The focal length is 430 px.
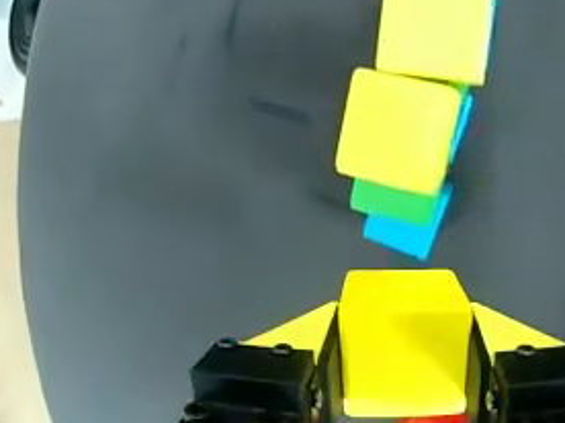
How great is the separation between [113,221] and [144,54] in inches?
4.69

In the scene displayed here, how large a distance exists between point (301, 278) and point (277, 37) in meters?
0.132

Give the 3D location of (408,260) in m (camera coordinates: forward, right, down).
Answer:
(0.212, 0.063, 0.026)

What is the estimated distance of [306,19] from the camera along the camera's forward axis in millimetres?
206

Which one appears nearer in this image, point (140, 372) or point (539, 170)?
point (539, 170)

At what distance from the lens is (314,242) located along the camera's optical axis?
233 millimetres

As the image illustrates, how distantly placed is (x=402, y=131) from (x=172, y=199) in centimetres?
18.9

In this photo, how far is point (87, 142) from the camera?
0.298 meters

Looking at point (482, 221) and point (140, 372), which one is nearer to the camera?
point (482, 221)

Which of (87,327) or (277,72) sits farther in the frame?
(87,327)

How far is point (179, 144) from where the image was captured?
25.8 centimetres

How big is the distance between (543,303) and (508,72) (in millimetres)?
118

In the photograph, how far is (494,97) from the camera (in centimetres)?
17.4

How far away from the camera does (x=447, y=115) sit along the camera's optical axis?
106mm

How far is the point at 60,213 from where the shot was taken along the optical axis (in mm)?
333

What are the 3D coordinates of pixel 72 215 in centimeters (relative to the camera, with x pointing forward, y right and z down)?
(32.4, -17.3, 0.9)

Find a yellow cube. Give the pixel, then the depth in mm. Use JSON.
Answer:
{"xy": [404, 354], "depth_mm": 96}

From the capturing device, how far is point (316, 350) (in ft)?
0.283
